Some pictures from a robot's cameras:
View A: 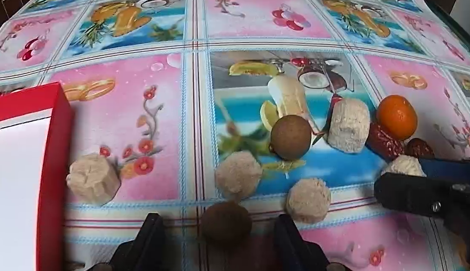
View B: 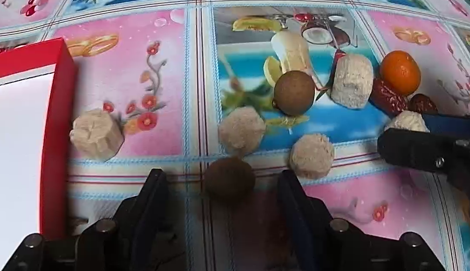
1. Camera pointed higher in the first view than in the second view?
yes
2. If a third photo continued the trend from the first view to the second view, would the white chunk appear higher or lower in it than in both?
higher
